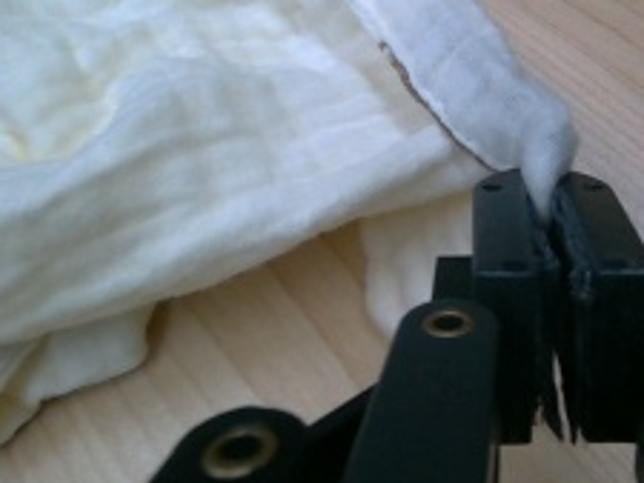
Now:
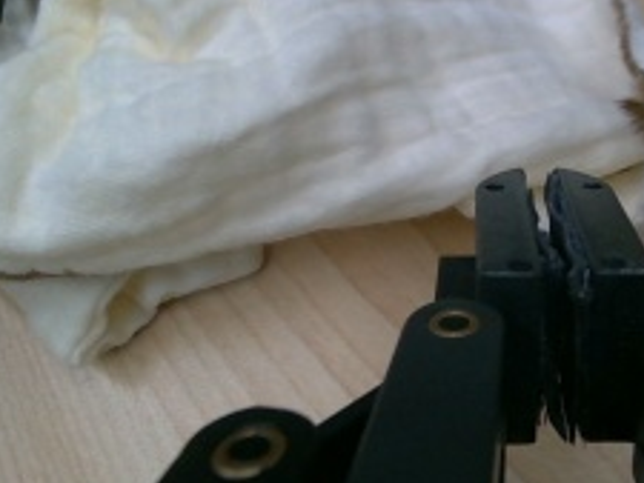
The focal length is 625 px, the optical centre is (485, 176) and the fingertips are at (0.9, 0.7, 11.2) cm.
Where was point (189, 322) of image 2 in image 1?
[83, 419]
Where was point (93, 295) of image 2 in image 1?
out of view
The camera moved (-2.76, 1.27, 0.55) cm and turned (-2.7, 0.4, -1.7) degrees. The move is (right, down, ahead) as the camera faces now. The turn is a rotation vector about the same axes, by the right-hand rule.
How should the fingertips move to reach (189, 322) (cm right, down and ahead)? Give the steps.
In image 1: (83, 419)
Lens distortion: small
With the camera's turn undone = (83, 419) rotated by (2.7, -0.4, 1.7) degrees = (77, 375)
Parallax in x = 77 - 189 = -112 px
Pixels from centre = 77 - 485 = -408 px
Depth = (focal length * move right - pixels from centre * move ahead) / parallax = (625 * (-2.76) - (-408) * 0.55) / (-112) = (-1725 - (-224.4)) / (-112) = -1500.6 / (-112) = 13.4 cm
Right of the camera = (x - centre x) * depth / focal length = (189 - 485) * 13.4 / 625 = -6.3 cm
Down from the camera = (y - centre y) * depth / focal length = (322 - 176) * 13.4 / 625 = 3.1 cm
Offset = (right, down, depth) - fingertips = (-6.3, 3.1, 13.4) - (0.9, 0.7, 11.2) = (-7.2, 2.4, 2.2) cm
Would closing now pinch that exact spot? no
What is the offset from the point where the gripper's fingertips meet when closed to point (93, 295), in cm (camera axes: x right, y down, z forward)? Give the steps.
In image 1: out of view, so can't triangulate
Estimated depth ~ 12.6 cm
Right of the camera = (x - centre x) * depth / focal length = (93 - 485) * 12.6 / 625 = -7.9 cm
Down from the camera = (y - centre y) * depth / focal length = (295 - 176) * 12.6 / 625 = 2.4 cm
Offset = (right, down, depth) - fingertips = (-7.9, 2.4, 12.6) - (0.9, 0.7, 11.2) = (-8.8, 1.7, 1.4) cm
Would closing now pinch that exact spot? no
